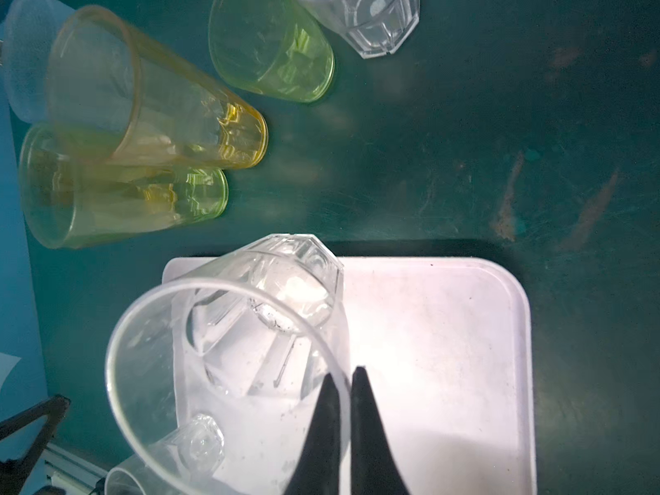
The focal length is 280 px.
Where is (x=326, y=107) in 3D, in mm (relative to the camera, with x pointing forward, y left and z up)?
(244, 3, 119)

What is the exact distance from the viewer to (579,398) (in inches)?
7.52

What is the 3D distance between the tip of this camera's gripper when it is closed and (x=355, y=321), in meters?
0.160

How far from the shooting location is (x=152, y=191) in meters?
0.227

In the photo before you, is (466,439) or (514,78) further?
(466,439)

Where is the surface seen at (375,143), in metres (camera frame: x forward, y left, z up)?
(0.228, -0.039, 0.083)

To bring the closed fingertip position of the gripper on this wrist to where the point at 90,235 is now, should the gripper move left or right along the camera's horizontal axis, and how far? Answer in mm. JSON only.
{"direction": "left", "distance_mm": 174}

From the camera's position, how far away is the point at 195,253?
1.118 feet

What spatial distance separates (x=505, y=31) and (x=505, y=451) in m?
0.282

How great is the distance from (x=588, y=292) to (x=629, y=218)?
4.9 cm

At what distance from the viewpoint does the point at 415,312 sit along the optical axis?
230 mm

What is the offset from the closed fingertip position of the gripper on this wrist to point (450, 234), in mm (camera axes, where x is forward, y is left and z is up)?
(115, -92, 54)

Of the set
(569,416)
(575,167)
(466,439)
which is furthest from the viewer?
(466,439)

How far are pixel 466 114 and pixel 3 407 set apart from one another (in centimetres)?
85.2

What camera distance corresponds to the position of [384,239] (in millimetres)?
236

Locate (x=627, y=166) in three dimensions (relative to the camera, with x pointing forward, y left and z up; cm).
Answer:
(16.3, -18.2, 4.6)

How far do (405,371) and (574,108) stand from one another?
214 millimetres

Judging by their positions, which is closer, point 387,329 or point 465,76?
point 465,76

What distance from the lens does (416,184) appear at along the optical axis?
218 mm

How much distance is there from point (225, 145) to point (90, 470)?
613 mm

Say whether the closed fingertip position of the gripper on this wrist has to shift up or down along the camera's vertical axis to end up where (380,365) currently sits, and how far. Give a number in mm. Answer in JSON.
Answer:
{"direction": "down", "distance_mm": 51}

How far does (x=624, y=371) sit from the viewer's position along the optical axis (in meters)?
0.178

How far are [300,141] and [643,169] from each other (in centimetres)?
24.4

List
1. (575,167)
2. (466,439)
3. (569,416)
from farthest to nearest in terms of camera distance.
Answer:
(466,439) > (569,416) > (575,167)

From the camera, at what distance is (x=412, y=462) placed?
0.248 m

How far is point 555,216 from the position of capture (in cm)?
18.2

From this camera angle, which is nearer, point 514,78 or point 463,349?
point 514,78
